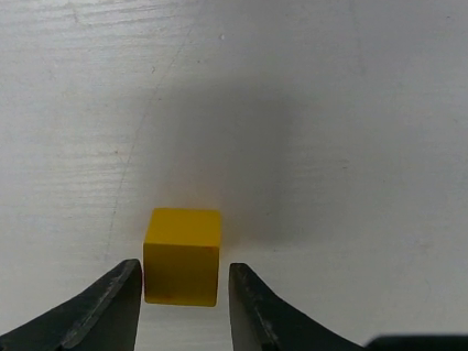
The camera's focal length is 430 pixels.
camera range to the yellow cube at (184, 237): 14 centimeters
